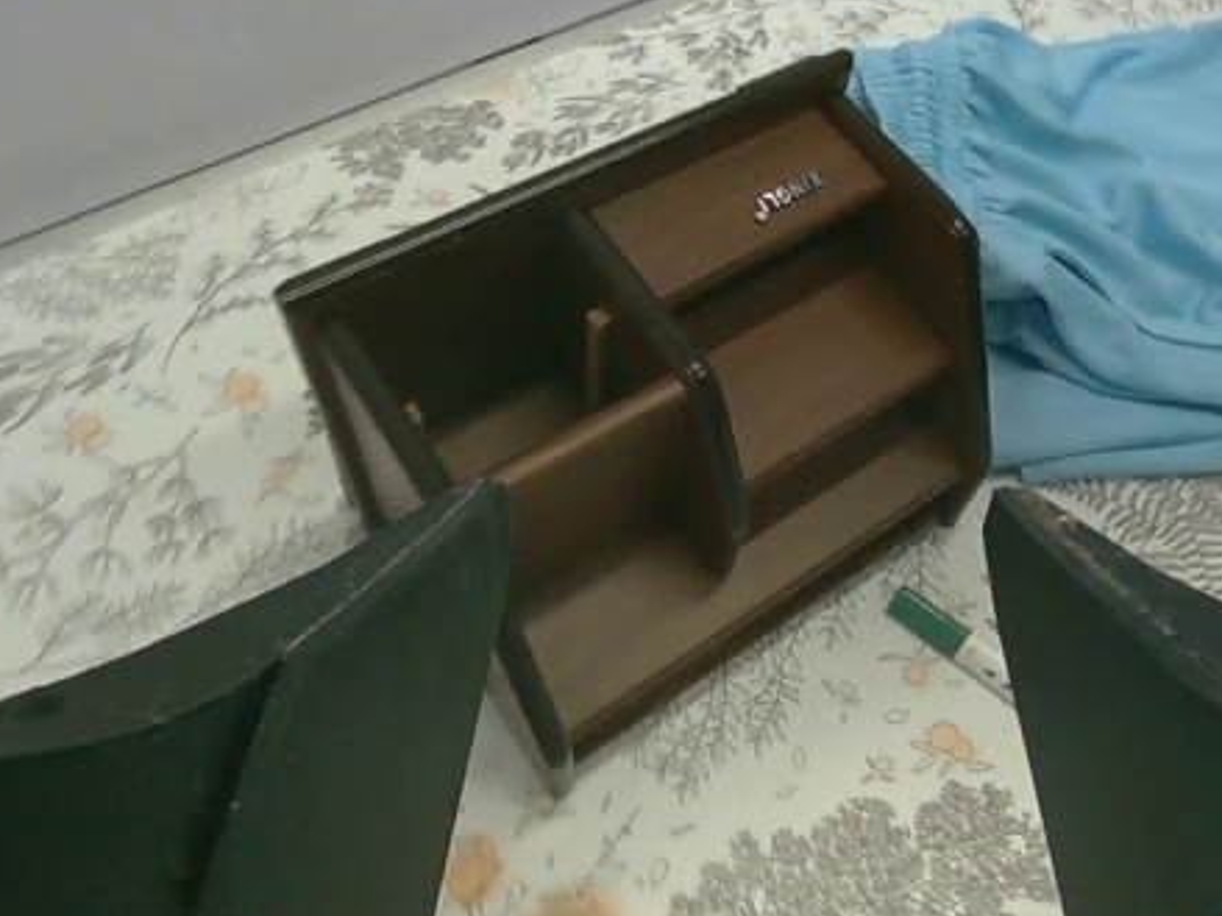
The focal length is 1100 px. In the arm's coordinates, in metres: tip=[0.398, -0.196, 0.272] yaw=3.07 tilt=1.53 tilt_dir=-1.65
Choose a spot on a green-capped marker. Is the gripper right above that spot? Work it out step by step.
Green-capped marker: pixel (953, 638)
Spot straight below the gripper: (661, 902)
Error right in the image ≈ 0.102 m
Error up in the image ≈ 0.091 m
Image right, in the arm's axes = (cos(yaw), sin(yaw)) = (cos(3.07), sin(3.07)) = (-0.997, 0.072)
Image up, in the arm's axes = (-sin(yaw), cos(yaw)) = (-0.072, -0.997)
Move = error right × image right + error up × image up = 0.102 × (-0.997, 0.072) + 0.091 × (-0.072, -0.997) = (-0.108, -0.083) m
New position = tip + move = (0.398, -0.196) + (-0.108, -0.083) = (0.290, -0.279) m
Length of the move = √((-0.108)² + (-0.083)²) = 0.136 m
Lined up (within 0.02 m)? 0.136 ≥ 0.02, so no
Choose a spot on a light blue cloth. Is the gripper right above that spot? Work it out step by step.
Light blue cloth: pixel (1195, 299)
Spot straight below the gripper: (661, 902)
Error right in the image ≈ 0.220 m
Error up in the image ≈ 0.244 m
Image right, in the arm's axes = (cos(yaw), sin(yaw)) = (cos(3.07), sin(3.07)) = (-0.997, 0.072)
Image up, in the arm's axes = (-sin(yaw), cos(yaw)) = (-0.072, -0.997)
Move = error right × image right + error up × image up = 0.220 × (-0.997, 0.072) + 0.244 × (-0.072, -0.997) = (-0.237, -0.227) m
New position = tip + move = (0.398, -0.196) + (-0.237, -0.227) = (0.161, -0.423) m
Length of the move = √((-0.237)² + (-0.227)²) = 0.328 m
Lined up (within 0.02 m)? 0.328 ≥ 0.02, so no
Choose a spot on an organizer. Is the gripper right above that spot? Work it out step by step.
Organizer: pixel (594, 313)
Spot straight below the gripper: (661, 902)
Error right in the image ≈ -0.034 m
Error up in the image ≈ 0.136 m
Image right, in the arm's axes = (cos(yaw), sin(yaw)) = (cos(3.07), sin(3.07)) = (-0.997, 0.072)
Image up, in the arm's axes = (-sin(yaw), cos(yaw)) = (-0.072, -0.997)
Move = error right × image right + error up × image up = -0.034 × (-0.997, 0.072) + 0.136 × (-0.072, -0.997) = (0.024, -0.138) m
New position = tip + move = (0.398, -0.196) + (0.024, -0.138) = (0.422, -0.334) m
Length of the move = √(0.024² + (-0.138)²) = 0.140 m
Lined up (within 0.02 m)? 0.140 ≥ 0.02, so no
